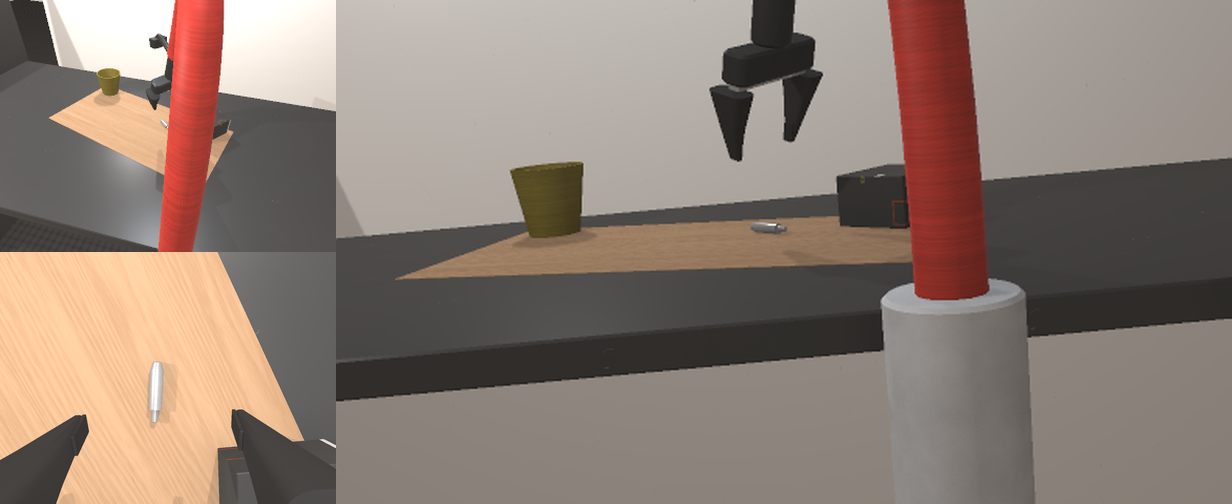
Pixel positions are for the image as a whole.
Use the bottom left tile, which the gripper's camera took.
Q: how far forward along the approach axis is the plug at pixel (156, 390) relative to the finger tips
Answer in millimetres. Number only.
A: 73
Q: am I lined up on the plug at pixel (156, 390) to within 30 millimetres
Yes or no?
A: Yes.
